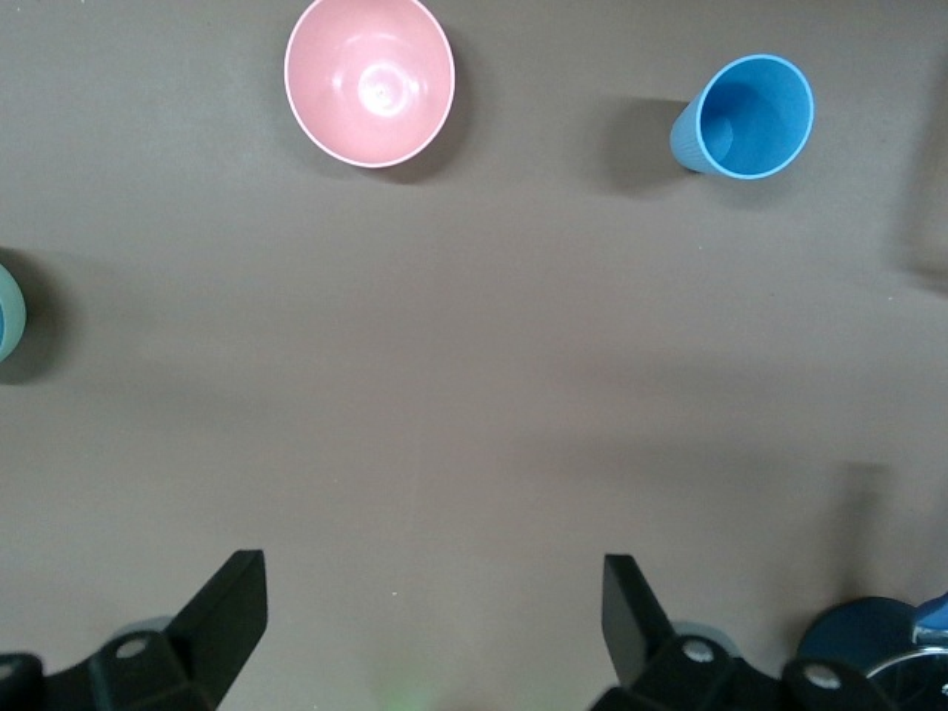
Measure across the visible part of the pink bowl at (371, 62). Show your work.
Real size ≈ 13.4 cm
Opposite edges: (286, 83), (454, 83)
Size in pixels = 454 - 286 = 168 px
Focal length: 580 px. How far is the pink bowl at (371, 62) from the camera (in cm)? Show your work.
Depth = focal length · real size / size in pixels = 580 · 13.4 / 168 = 46.3 cm
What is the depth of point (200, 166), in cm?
51.8
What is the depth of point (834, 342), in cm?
54.4
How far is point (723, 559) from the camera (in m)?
0.601
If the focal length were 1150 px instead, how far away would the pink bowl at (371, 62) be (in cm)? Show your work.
Depth = focal length · real size / size in pixels = 1150 · 13.4 / 168 = 91.7 cm
